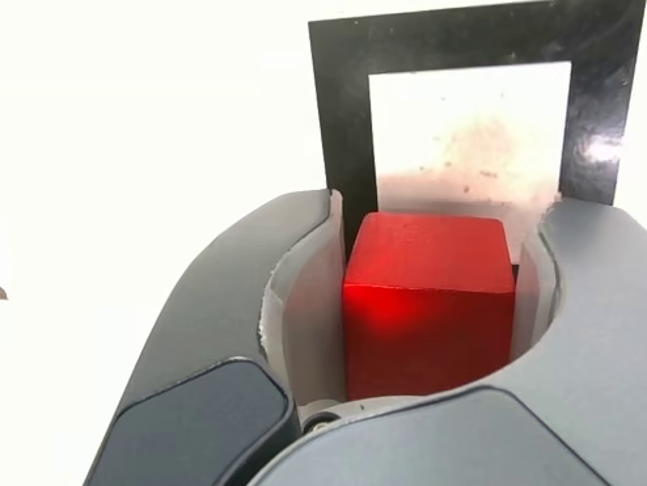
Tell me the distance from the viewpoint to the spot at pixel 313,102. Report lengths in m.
0.170
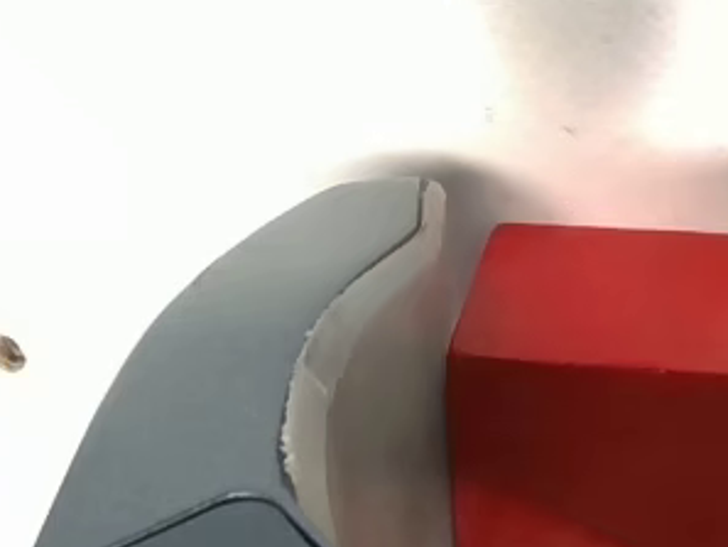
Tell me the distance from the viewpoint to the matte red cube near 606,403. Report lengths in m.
0.114
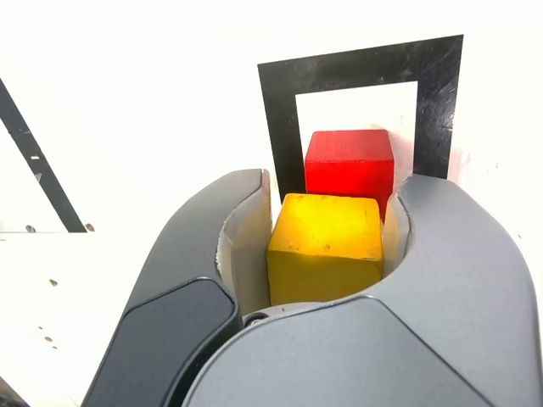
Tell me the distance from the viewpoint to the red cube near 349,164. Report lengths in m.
0.146
